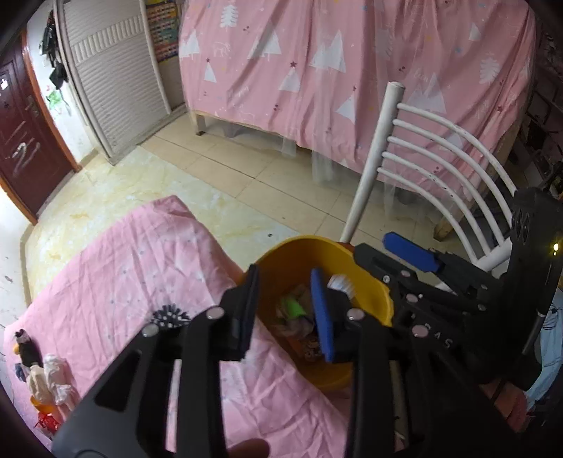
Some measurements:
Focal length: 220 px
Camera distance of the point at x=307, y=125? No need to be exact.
The depth is 105 cm.
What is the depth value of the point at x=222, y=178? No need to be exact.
134 cm or so.
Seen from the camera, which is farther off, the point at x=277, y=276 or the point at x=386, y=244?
The farther one is the point at x=277, y=276.
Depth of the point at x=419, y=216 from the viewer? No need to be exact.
I'd estimate 112 cm.
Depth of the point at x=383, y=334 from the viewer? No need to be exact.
Maybe 7 cm.
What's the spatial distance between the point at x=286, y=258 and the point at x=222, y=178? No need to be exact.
Somewhere around 110 cm.
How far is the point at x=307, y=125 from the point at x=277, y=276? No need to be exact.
90 cm or so.
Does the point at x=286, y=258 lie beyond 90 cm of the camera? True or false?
False.
